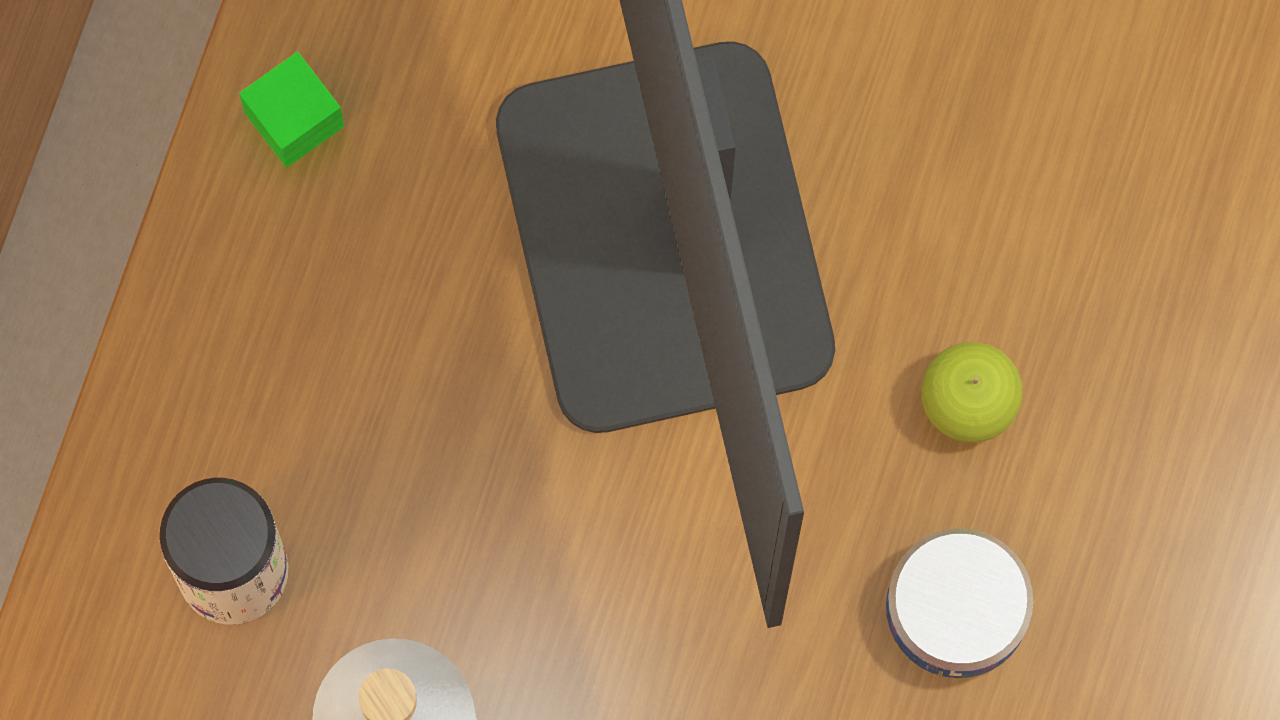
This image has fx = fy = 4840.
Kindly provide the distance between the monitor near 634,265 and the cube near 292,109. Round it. around 22 centimetres
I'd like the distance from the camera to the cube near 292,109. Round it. around 289 centimetres
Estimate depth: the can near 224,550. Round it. around 275 centimetres
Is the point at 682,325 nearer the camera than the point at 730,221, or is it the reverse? the point at 730,221
